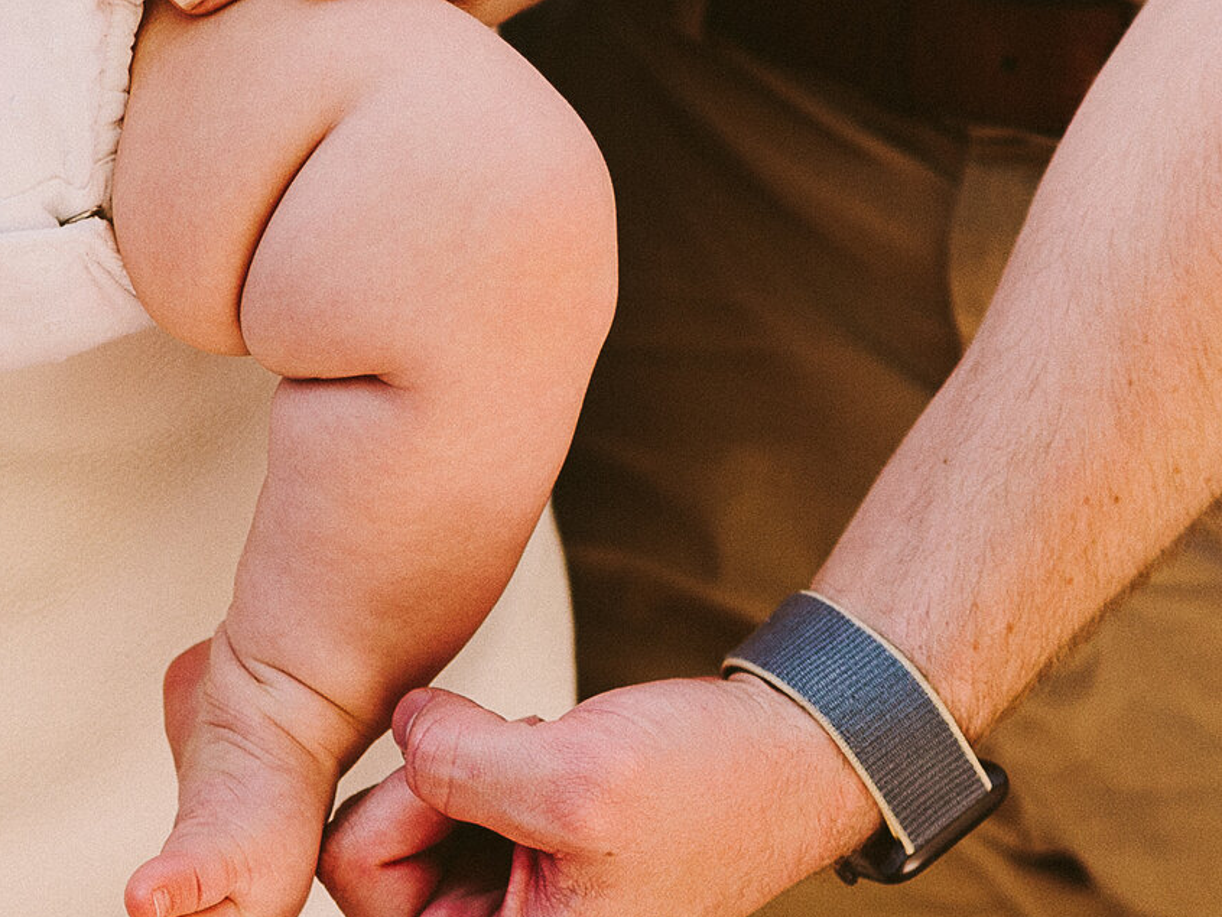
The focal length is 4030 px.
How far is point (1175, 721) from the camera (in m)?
1.041
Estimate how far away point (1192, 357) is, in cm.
84.7
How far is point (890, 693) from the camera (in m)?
0.829
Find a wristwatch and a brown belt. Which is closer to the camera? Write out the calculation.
Wristwatch: at (876, 731), depth ~ 82.6 cm
Brown belt: at (1073, 28), depth ~ 101.1 cm
Depths: 82.6 < 101.1
Closer to the camera: wristwatch
